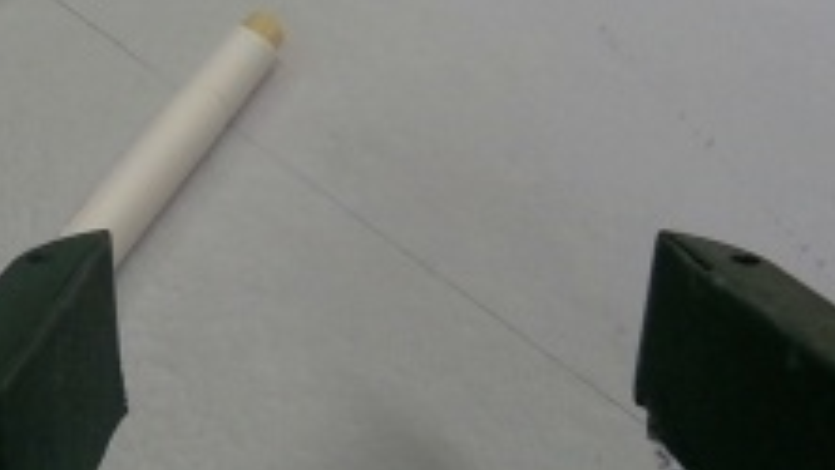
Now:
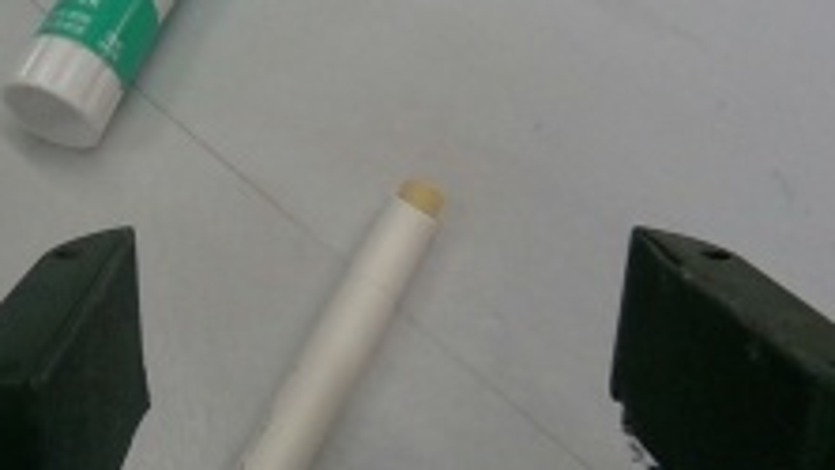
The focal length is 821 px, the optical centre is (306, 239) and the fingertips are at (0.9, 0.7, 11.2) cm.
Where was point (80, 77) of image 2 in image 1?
out of view
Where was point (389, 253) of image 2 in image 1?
[227, 65]
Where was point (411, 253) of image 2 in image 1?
[250, 73]
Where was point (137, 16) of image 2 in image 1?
out of view
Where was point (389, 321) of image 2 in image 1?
[221, 133]
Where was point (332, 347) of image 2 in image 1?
[160, 141]
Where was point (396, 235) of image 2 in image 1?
[236, 52]
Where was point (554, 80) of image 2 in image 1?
out of view
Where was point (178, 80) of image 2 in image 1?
out of view
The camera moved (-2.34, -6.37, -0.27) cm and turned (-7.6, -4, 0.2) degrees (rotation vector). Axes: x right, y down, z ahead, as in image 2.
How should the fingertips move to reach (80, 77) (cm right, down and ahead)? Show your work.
Same point in image 1: out of view, so can't triangulate
Estimated depth ≈ 18.7 cm
Right of the camera = (x − centre x) × depth / focal length = (80 − 306) × 18.7 / 821 = -5.1 cm
Down from the camera = (y − centre y) × depth / focal length = (77 − 239) × 18.7 / 821 = -3.7 cm
From the fingertips = (right, down, depth) − fingertips = (-5.1, -3.7, 18.7) − (0.9, 0.7, 11.2) = (-6.0, -4.4, 7.5) cm
If I closed now, would that point be between the fingertips? no
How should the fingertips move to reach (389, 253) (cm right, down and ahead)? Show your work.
Same point in image 1: (227, 65)
Lens distortion: small
Corrected for the turn = (227, 65) rotated by (7.6, 4, -0.2) degrees = (282, -52)
Disparity in y = -52 − 253 = -305 px
Pixels from centre = -52 − 239 = -291 px
Depth = (focal length × move down − pixels from centre × move ahead) / disparity = (821 × (-6.37) − (-291) × (-0.27)) / (-305) = (-5229.77 − 78.57) / (-305) = -5308.34 / (-305) = 17.4 cm
Right of the camera = (x − centre x) × depth / focal length = (389 − 306) × 17.4 / 821 = 1.8 cm
Down from the camera = (y − centre y) × depth / focal length = (253 − 239) × 17.4 / 821 = 0.3 cm
From the fingertips = (right, down, depth) − fingertips = (1.8, 0.3, 17.4) − (0.9, 0.7, 11.2) = (0.9, -0.4, 6.2) cm
If I closed now, would that point be between the fingertips? no
